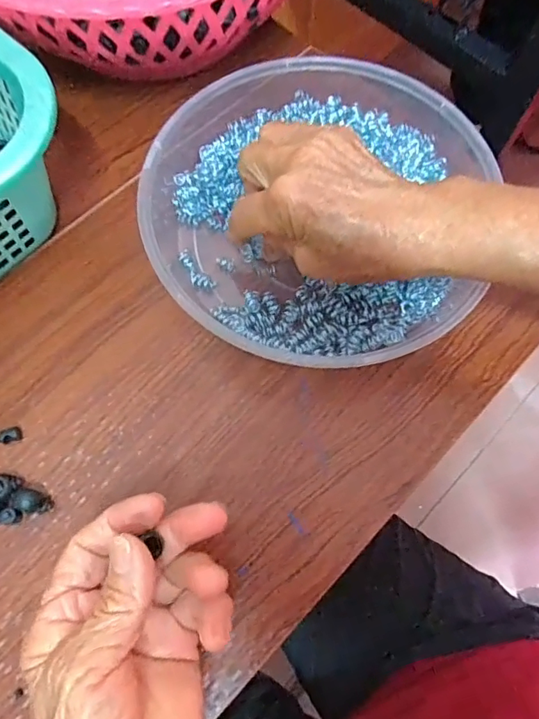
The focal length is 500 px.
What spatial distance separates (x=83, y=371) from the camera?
1.056 feet

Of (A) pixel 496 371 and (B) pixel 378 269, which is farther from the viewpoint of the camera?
(A) pixel 496 371

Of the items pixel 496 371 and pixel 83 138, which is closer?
pixel 496 371

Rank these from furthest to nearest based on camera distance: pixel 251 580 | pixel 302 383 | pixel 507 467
1. pixel 507 467
2. pixel 302 383
3. pixel 251 580

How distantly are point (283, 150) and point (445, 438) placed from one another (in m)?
0.190

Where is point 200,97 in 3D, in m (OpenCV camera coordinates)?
(-0.047, -0.180, 0.347)

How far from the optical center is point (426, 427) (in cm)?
30.9

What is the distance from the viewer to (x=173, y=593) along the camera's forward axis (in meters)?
0.243

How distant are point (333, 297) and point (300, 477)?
117 mm

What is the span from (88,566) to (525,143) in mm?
1239

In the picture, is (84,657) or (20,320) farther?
(20,320)

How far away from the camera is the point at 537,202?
0.230 metres

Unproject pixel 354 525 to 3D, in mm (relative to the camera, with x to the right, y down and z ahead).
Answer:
(49, 94, 286)

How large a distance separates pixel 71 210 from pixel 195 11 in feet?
0.507

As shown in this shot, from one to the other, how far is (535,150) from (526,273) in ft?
3.545

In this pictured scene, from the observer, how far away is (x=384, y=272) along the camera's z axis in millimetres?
250

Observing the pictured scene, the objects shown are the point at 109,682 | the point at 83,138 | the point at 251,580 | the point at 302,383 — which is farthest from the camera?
the point at 83,138

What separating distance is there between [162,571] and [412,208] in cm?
21.2

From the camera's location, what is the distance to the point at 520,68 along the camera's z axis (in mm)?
428

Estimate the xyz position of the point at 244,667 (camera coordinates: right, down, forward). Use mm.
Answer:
(-13, 161, 263)

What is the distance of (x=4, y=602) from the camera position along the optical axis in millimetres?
273

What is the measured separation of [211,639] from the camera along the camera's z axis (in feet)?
0.699

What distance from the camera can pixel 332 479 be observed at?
294 mm
